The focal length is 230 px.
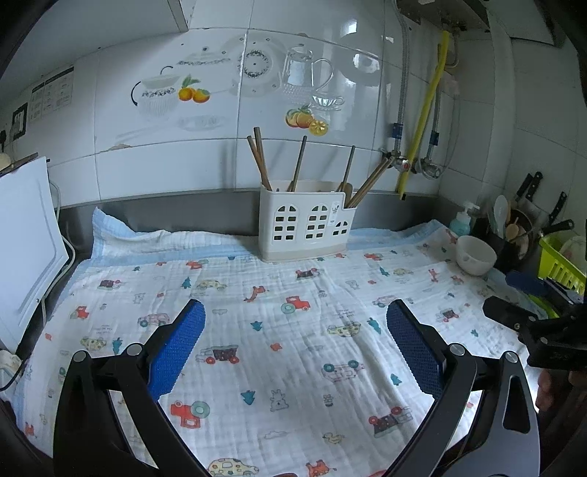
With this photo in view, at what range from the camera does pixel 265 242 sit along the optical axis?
1.363 ft

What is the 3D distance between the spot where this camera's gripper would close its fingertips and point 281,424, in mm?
163

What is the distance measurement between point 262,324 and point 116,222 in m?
0.355

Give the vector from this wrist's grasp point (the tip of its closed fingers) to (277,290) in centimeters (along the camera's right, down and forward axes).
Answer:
(-3.0, 5.2, 23.4)

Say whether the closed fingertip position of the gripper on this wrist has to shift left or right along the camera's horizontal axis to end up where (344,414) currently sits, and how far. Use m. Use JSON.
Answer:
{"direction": "right", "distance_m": 0.053}

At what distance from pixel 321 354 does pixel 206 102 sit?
0.472 meters

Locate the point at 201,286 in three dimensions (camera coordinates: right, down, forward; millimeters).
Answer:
(-156, 81, 345)

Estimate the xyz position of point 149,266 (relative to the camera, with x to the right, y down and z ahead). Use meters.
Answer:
(-0.281, 0.056, 0.367)

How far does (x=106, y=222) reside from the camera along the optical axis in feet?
1.109

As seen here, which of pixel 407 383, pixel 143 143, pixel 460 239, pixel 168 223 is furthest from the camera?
pixel 460 239

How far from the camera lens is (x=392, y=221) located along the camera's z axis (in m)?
0.618

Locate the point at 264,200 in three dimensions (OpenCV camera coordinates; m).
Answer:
(-0.054, -0.063, 0.383)

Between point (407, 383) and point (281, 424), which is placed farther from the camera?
point (407, 383)

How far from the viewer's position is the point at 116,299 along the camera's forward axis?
276mm

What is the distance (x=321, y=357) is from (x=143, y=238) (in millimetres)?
400

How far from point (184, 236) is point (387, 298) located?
1.332 feet

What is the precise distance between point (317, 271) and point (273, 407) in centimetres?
26.2

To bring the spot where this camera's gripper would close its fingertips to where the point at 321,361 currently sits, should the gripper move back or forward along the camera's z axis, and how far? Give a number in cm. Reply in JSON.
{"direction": "forward", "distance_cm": 11.9}

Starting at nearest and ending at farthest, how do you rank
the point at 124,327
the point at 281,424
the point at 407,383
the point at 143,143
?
the point at 281,424 < the point at 407,383 < the point at 124,327 < the point at 143,143

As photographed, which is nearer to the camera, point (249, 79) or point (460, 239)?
point (249, 79)

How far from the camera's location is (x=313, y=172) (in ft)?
1.655

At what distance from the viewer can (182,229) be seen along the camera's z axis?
0.443 metres

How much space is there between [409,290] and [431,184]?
43.5 centimetres

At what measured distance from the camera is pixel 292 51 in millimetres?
355

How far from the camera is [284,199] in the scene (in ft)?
1.225

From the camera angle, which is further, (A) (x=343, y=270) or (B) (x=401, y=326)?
(A) (x=343, y=270)

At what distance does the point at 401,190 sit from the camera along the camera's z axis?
58.5cm
